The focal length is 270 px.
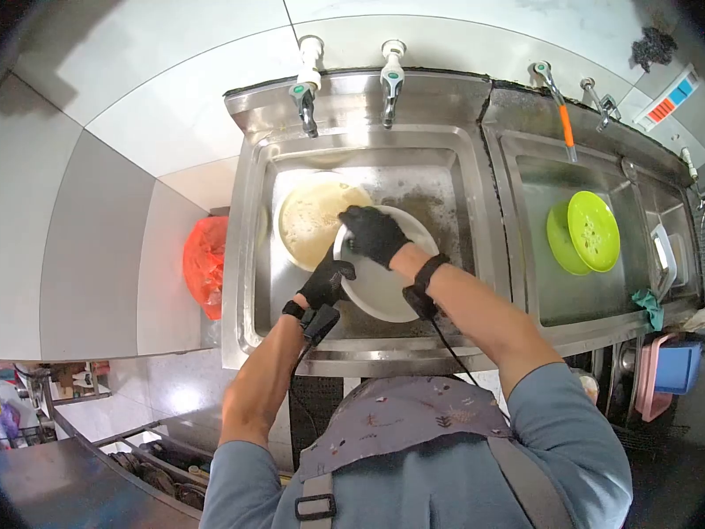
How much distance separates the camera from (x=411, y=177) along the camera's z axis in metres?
0.645

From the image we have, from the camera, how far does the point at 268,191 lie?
2.099 feet

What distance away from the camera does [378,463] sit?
208 millimetres

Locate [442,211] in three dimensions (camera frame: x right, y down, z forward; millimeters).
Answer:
(220, -132, 634)

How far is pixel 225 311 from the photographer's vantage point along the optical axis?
0.523m

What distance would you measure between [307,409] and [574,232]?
1.464 m

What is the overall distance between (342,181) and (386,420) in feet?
1.851

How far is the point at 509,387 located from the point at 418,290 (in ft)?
0.741

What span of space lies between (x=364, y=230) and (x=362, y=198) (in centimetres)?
17.9

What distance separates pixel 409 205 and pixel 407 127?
0.202 meters

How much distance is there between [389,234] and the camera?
0.513 metres

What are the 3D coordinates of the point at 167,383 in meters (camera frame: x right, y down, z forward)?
(-1.372, 0.862, 1.508)

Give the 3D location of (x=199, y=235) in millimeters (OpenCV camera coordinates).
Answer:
(-588, -115, 920)

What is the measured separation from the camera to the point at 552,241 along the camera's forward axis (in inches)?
23.12

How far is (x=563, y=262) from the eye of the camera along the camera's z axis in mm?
571

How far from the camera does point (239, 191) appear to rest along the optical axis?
1.905ft

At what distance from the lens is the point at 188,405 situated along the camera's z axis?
152.7 cm
